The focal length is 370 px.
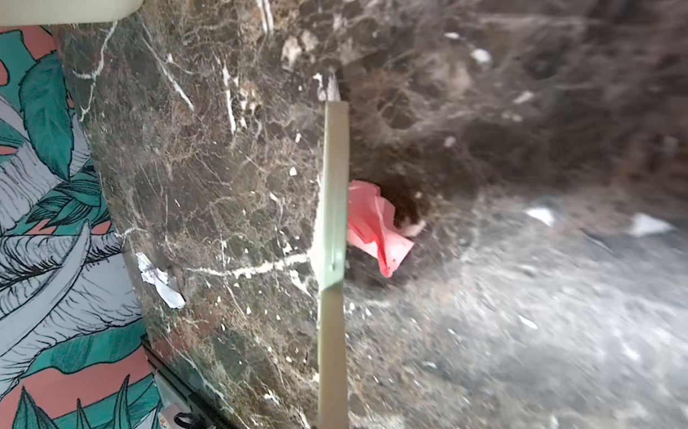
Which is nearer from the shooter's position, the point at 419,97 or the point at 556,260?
the point at 556,260

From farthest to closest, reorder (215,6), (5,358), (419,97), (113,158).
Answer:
(5,358), (113,158), (215,6), (419,97)

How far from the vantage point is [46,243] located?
0.558m

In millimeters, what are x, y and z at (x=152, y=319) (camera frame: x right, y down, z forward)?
(-296, 153, 557)

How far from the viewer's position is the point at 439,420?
0.189 meters

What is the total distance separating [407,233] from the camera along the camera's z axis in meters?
0.173

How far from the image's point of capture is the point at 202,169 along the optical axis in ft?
0.992

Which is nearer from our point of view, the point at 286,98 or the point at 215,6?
the point at 286,98

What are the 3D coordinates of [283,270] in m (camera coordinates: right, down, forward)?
(-0.042, 0.037, 0.256)

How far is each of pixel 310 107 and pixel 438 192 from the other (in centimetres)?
8.1

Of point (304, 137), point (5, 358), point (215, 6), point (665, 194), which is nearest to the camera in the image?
point (665, 194)

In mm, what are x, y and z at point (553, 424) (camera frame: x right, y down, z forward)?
(82, 78, 146)

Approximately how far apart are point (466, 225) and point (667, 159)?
0.063m

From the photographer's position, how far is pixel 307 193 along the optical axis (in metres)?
0.216

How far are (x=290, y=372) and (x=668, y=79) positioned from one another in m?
0.271

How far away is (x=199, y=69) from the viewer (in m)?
0.262

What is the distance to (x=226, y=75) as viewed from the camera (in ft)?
0.794

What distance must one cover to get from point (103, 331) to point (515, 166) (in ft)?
2.321

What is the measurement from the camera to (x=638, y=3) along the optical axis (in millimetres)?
102

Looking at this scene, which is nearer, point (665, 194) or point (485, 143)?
point (665, 194)

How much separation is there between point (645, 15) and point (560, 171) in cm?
4.2

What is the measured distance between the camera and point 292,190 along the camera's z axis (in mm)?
225

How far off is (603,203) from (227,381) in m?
0.390
